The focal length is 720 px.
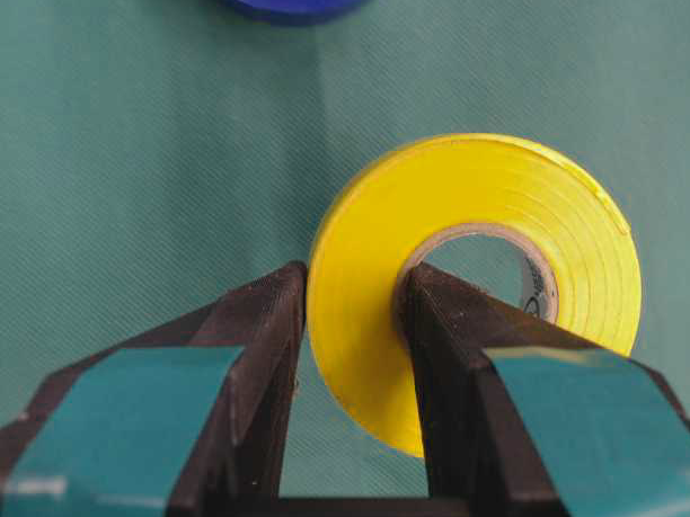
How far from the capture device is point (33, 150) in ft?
0.681

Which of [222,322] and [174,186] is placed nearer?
[222,322]

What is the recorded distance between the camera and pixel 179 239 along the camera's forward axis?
0.703 feet

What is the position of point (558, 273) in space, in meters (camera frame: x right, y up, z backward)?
(0.041, -0.003, -0.139)

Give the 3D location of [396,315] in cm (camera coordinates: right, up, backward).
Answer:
(1.0, -1.1, -14.2)

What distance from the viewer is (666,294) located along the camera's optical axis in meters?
0.231

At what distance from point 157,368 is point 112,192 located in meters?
0.137

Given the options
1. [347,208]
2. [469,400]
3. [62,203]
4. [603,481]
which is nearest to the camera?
[603,481]

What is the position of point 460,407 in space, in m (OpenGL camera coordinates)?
(0.015, -0.020, -0.097)

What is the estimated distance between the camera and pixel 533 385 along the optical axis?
0.083m

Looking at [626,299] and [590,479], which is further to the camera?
[626,299]

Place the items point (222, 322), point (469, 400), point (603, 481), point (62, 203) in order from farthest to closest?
point (62, 203), point (222, 322), point (469, 400), point (603, 481)

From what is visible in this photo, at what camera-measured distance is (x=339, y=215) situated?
0.452 feet

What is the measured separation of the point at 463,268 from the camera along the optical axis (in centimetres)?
22.4

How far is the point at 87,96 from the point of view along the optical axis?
0.682ft

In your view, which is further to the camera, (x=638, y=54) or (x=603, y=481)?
(x=638, y=54)

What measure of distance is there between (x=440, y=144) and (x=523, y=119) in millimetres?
98

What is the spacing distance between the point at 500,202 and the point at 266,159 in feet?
0.316

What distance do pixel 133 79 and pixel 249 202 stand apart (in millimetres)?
49

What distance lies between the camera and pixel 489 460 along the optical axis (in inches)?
3.02

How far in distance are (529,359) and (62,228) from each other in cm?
16.3

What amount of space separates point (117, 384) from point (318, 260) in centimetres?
6.2

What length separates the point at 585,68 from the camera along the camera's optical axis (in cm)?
22.3
